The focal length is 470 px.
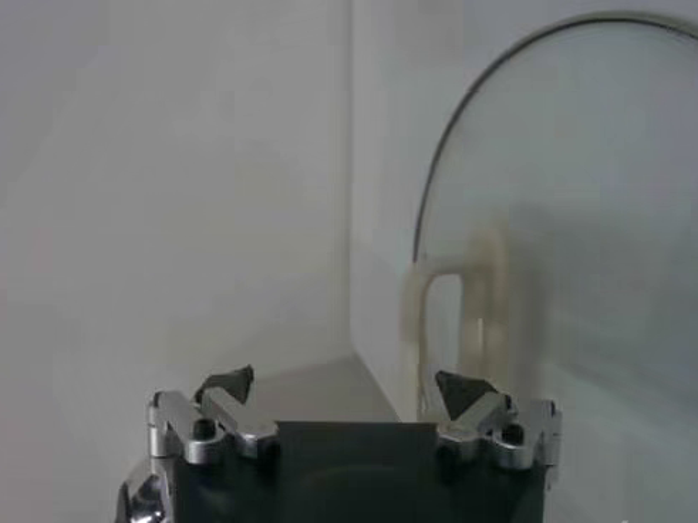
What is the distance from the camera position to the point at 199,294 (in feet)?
1.801

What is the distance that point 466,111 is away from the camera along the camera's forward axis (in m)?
0.287

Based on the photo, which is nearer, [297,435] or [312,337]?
[297,435]

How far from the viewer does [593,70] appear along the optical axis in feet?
0.639

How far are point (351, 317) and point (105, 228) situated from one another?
302mm

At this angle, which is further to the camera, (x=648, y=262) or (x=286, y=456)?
(x=648, y=262)

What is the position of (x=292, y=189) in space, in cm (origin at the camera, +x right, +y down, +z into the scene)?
(-6.7, -8.3, 54.2)

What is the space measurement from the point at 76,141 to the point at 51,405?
31.4cm

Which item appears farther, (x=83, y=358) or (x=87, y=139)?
(x=83, y=358)

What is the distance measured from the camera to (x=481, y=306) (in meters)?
0.294

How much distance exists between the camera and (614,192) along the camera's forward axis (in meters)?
0.192

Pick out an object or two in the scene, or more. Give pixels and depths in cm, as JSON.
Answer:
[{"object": "handle", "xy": [468, 313], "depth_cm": 30.3}]

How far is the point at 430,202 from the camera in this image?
34.2 cm

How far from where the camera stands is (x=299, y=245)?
0.563 meters

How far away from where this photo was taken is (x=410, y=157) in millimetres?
380

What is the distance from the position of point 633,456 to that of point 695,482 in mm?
26

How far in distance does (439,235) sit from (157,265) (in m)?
0.345

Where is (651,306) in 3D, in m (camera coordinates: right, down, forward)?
(0.114, 0.017, 0.181)
